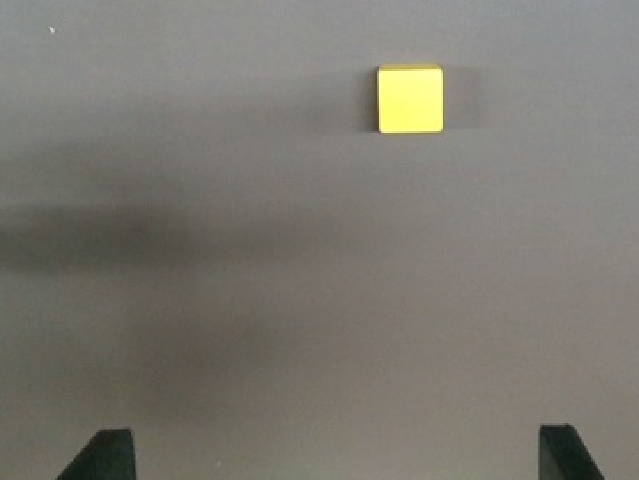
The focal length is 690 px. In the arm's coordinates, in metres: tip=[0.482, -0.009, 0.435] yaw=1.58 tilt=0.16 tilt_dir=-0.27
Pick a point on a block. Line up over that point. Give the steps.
Block: pixel (409, 103)
Spot straight below the gripper: (385, 131)
Error right in the image ~ 0.019 m
Error up in the image ~ 0.022 m
Image right, in the arm's axes = (cos(yaw), sin(yaw)) = (cos(1.58), sin(1.58)) = (-0.009, 1.000)
Image up, in the arm's axes = (-sin(yaw), cos(yaw)) = (-1.000, -0.009)
Move = error right * image right + error up * image up = 0.019 * (-0.009, 1.000) + 0.022 * (-1.000, -0.009) = (-0.022, 0.019) m
Target = tip + move = (0.482, -0.009) + (-0.022, 0.019) = (0.460, 0.010) m
Distance to move = sqrt((-0.022)**2 + 0.019**2) = 0.029 m
Lined up to begin with (within 0.02 m)? 0.029 >= 0.02, so no
